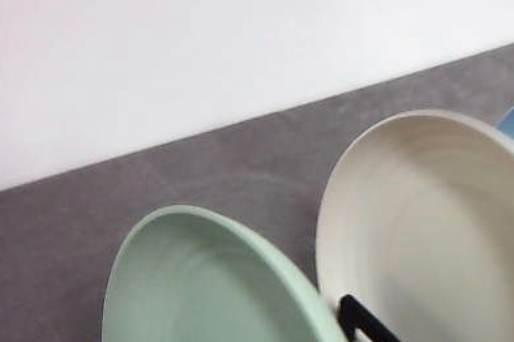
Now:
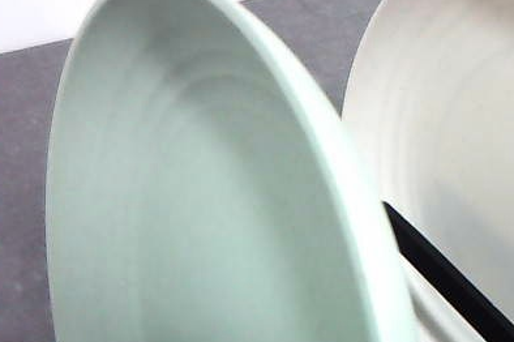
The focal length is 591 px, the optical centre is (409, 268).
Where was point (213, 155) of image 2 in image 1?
[231, 280]
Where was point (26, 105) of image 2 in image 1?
[69, 220]
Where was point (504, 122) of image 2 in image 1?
[433, 236]
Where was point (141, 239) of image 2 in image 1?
[178, 333]
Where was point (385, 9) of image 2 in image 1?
[346, 159]
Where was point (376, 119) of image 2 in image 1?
[344, 232]
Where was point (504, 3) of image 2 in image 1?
[425, 159]
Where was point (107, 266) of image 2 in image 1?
out of view
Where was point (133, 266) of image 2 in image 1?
out of view
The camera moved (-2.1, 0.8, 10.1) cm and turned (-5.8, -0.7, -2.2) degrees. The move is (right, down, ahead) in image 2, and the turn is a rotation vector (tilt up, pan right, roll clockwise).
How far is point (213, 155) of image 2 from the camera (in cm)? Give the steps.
Match in image 1: (231, 280)
Lens distortion: small
With the camera's turn undone = (231, 280) rotated by (5.8, 0.7, 2.2) degrees = (239, 213)
Shift in y = 213 - 155 = 58 px
Pixels from centre = 213 - 268 = -55 px
Depth = (focal length * move down - pixels from centre * move ahead) / shift = (591 * 0.8 - (-55) * 10.1) / 58 = (472.8 - (-555.5)) / 58 = 1028.3 / 58 = 17.7 cm
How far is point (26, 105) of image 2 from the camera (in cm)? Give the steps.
Match in image 1: (69, 220)
Lens distortion: small
With the camera's turn undone = (69, 220) rotated by (5.8, 0.7, 2.2) degrees = (77, 147)
Shift in x = 77 - 26 = 51 px
Pixels from centre = 77 - 409 = -332 px
Depth = (focal length * move right - pixels from centre * move ahead) / shift = (591 * (-2.1) - (-332) * 10.1) / 51 = (-1241.1 - (-3353.2)) / 51 = 2112.1 / 51 = 41.4 cm
